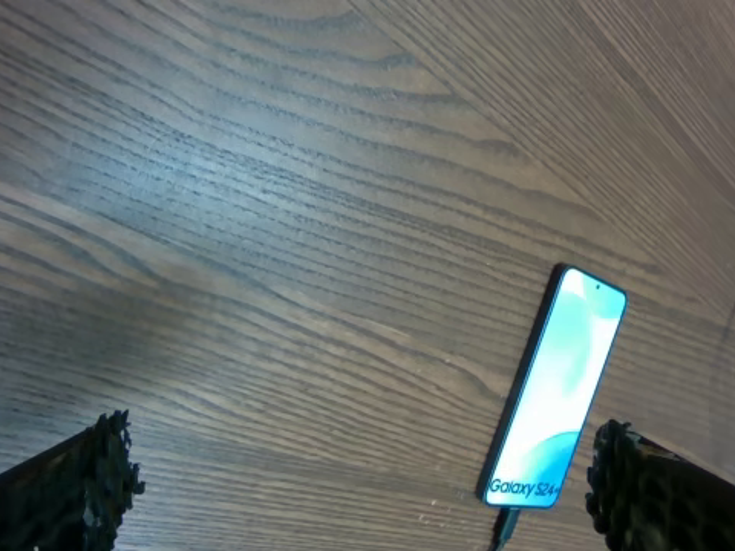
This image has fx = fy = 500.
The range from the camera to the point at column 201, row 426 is 20.9 cm.
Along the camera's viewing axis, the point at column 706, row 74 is 35.8 cm out.
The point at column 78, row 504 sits 8.1 cm from the camera.
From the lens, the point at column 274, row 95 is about 20.0 cm away.
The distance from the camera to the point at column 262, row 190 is 20.5 cm.
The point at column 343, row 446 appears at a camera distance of 24.9 cm.
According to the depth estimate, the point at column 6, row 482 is 6.8 cm from the camera.
